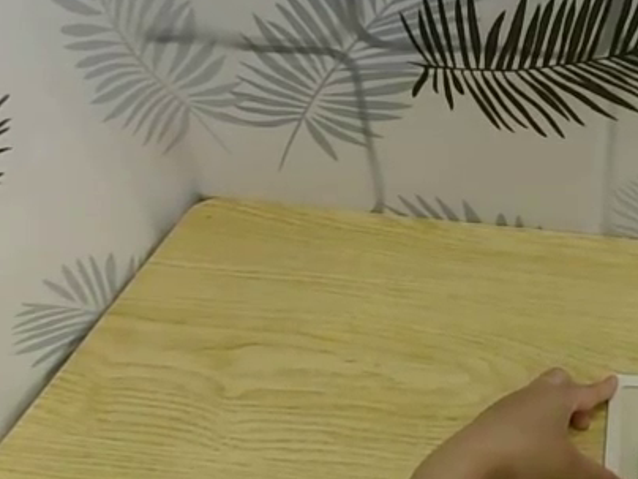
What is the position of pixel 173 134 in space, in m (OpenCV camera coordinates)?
(-0.117, -0.101, 0.765)

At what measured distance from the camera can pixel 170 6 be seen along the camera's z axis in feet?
2.201

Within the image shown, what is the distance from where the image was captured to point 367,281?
0.695 metres

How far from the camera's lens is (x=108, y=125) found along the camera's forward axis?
70.0cm

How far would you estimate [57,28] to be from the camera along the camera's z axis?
633 mm

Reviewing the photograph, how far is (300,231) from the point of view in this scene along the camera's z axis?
760 mm

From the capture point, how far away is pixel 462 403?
0.588 m

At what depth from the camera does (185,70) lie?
0.713 m

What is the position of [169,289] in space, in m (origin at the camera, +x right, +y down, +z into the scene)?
(-0.113, 0.042, 0.738)

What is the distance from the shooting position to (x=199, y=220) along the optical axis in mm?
795

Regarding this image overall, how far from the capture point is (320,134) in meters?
0.714

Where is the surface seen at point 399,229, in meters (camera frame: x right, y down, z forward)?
(0.070, -0.010, 0.738)
